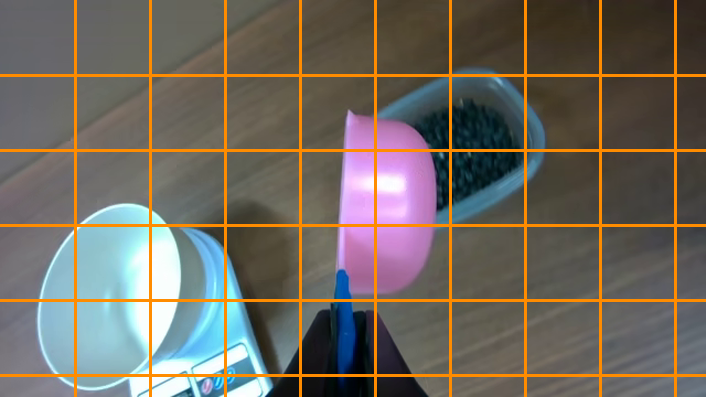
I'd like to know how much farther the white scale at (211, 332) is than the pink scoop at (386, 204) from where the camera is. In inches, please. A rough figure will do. 10 inches
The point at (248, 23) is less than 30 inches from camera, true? yes
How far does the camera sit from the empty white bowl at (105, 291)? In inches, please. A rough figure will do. 15 inches
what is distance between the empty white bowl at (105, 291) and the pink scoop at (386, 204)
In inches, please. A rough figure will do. 16 inches
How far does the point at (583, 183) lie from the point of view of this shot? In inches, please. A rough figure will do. 13 inches
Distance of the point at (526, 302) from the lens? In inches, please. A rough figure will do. 13 inches
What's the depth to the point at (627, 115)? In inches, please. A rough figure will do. 13 inches
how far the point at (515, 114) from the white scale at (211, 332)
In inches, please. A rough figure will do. 14 inches
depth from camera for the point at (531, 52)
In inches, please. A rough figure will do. 15 inches
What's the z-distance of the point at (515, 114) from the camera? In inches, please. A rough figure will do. 12 inches
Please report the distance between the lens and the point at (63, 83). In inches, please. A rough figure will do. 19 inches
